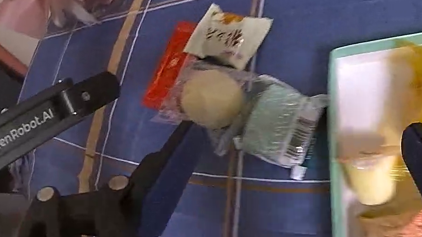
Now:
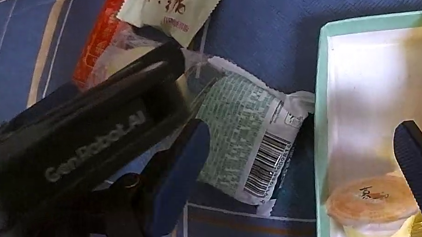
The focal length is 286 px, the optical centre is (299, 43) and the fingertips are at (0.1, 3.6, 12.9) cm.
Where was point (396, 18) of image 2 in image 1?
[381, 42]
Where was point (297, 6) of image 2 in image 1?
[316, 38]
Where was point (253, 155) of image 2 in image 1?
[291, 132]
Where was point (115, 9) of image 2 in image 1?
[181, 45]
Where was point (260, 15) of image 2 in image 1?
[291, 45]
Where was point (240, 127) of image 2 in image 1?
[281, 115]
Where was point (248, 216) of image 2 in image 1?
[284, 182]
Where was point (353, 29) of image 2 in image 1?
[353, 52]
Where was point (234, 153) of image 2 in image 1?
[278, 131]
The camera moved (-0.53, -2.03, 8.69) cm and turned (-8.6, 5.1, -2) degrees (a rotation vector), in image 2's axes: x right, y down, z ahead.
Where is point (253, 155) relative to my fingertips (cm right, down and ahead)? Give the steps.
In image 1: (291, 132)
Lens distortion: small
Corrected for the turn = (291, 132) rotated by (8.6, -5.1, 2) degrees = (264, 86)
Parallax in y = 86 - 155 = -69 px
Pixels from centre = 86 - 43 = 43 px
Depth = (focal length × move down - pixels from centre × move ahead) / parallax = (286 × (-2.03) - 43 × 8.69) / (-69) = (-580.58 - 373.67) / (-69) = -954.25 / (-69) = 13.8 cm
Right of the camera ≈ -2.4 cm
Down from the camera ≈ 5.7 cm
Offset = (right, down, depth) - fingertips = (-2.4, 5.7, 13.8) - (0.1, 3.6, 12.9) = (-2.5, 2.1, 0.9) cm
Between the fingers? no
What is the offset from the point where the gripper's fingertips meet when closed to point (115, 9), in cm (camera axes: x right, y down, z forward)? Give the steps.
In image 1: (181, 45)
Lens distortion: too large to triangulate
Depth ≈ 21.1 cm
Right of the camera ≈ -16.0 cm
Down from the camera ≈ -3.1 cm
Offset = (right, down, depth) - fingertips = (-16.0, -3.1, 21.1) - (0.1, 3.6, 12.9) = (-16.1, -6.7, 8.2) cm
Between the fingers? no
